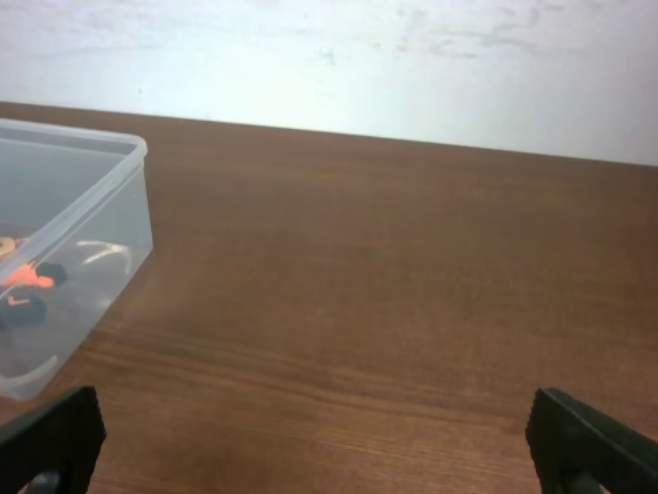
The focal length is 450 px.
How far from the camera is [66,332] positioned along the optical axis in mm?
279

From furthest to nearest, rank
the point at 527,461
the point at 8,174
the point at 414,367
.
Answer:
1. the point at 8,174
2. the point at 414,367
3. the point at 527,461

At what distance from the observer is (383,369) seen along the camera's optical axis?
29.8cm

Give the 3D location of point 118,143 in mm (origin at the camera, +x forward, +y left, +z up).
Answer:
(335, 162, 80)

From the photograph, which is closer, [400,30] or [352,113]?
[400,30]

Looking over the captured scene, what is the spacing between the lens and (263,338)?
1.029ft

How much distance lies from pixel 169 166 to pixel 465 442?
16.61 inches

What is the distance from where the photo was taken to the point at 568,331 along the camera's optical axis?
0.339 m

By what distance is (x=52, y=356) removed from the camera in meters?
0.271

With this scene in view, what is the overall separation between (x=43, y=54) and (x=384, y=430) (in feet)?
2.221

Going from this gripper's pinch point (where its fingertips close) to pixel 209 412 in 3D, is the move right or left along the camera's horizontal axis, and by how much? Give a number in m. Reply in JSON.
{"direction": "left", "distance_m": 0.068}

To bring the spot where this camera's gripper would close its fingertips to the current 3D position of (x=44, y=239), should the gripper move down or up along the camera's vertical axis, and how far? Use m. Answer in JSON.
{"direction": "up", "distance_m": 0.039}

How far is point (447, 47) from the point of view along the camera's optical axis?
1.778 feet

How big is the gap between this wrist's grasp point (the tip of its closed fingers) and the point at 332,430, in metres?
0.182

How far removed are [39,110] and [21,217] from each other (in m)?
0.330

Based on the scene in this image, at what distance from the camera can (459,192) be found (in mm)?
500

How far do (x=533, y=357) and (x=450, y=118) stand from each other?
1.209 feet

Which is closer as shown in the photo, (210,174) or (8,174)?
(8,174)

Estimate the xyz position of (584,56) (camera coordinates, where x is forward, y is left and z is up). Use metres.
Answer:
(0.530, -0.300, 0.223)

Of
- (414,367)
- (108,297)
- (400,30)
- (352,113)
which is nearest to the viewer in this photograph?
(414,367)

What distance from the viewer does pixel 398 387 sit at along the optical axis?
28.8cm

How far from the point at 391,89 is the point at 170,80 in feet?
0.998

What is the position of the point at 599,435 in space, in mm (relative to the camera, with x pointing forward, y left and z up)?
(74, -44, -31)

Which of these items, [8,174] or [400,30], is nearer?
[8,174]

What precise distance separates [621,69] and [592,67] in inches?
1.26

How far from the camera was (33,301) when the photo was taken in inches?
9.40

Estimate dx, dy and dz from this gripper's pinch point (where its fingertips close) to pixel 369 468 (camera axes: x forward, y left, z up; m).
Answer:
(0.150, -0.026, -0.087)
